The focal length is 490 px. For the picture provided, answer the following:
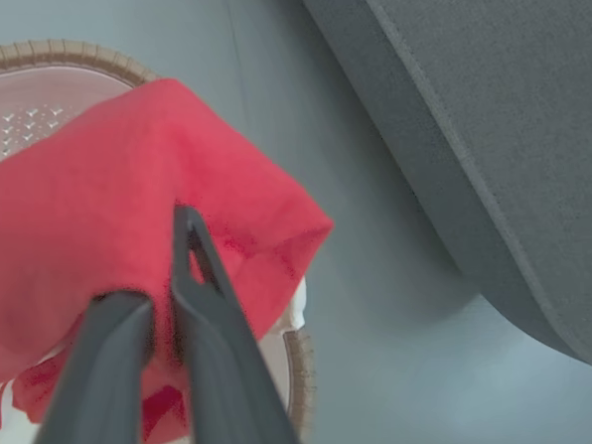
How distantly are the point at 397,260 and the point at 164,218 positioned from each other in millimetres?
420

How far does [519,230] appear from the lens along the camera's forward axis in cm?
37.0

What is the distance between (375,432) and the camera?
441 mm

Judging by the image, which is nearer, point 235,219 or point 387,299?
point 235,219

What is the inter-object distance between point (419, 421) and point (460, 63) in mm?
305

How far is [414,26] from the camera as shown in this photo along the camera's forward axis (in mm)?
349

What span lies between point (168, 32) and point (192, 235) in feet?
1.207

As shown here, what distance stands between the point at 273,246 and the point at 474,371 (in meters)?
0.445

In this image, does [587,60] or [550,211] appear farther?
[550,211]

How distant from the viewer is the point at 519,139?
338mm

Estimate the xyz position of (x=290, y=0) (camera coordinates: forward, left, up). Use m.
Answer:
(0.483, 0.004, 0.221)

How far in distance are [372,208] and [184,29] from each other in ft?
0.789

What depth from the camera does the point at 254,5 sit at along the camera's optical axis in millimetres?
459

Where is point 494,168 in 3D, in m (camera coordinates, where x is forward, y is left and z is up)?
(0.360, -0.129, 0.037)

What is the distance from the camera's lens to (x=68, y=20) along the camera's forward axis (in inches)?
13.83

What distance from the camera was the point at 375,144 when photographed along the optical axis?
503 mm

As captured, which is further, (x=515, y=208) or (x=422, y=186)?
(x=422, y=186)

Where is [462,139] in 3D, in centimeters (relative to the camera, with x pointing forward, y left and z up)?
(36.6, -11.2, 5.8)

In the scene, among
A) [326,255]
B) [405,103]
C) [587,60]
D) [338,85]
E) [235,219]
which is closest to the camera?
[235,219]

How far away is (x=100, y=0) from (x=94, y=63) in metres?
0.209

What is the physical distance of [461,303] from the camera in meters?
0.518

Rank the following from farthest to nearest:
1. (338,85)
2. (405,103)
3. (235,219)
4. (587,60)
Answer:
(338,85)
(405,103)
(587,60)
(235,219)

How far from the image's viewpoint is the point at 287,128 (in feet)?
1.495
